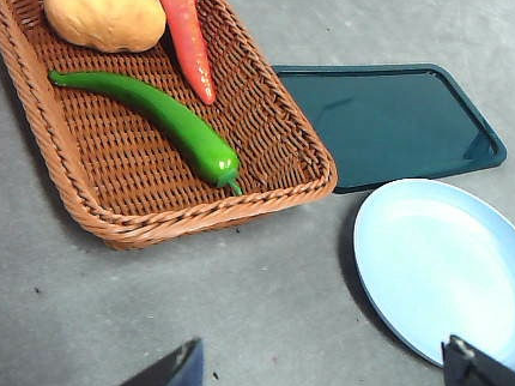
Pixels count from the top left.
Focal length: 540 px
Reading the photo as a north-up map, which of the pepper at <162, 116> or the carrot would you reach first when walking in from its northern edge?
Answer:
the carrot
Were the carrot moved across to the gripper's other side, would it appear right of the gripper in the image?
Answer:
yes
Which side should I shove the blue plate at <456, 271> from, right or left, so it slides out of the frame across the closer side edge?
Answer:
left
